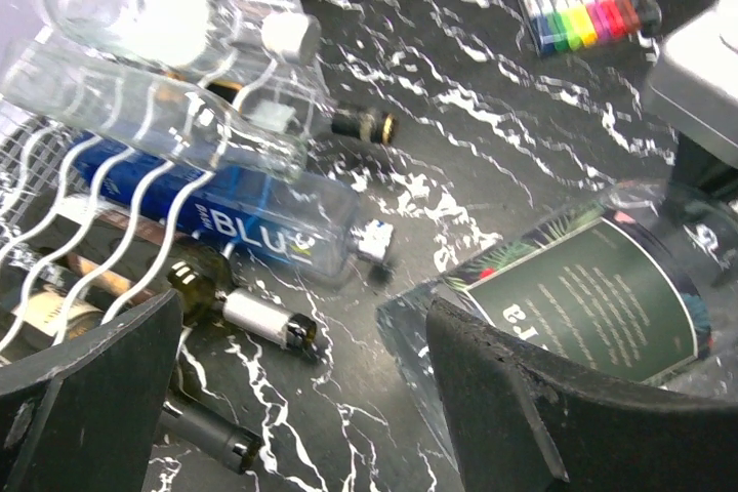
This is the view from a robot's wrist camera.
<question>To reach the wine bottle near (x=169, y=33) in this image, which way should the silver cap near (x=374, y=235) go vertically?</question>
<answer>Up</answer>
<question>Relative to the wine bottle, which way is the silver cap near (x=374, y=235) in the photo: right or left?</question>
<answer>Right</answer>
<question>Does the silver cap near (x=374, y=235) have a width larger than 65 mm?</question>
<answer>No</answer>
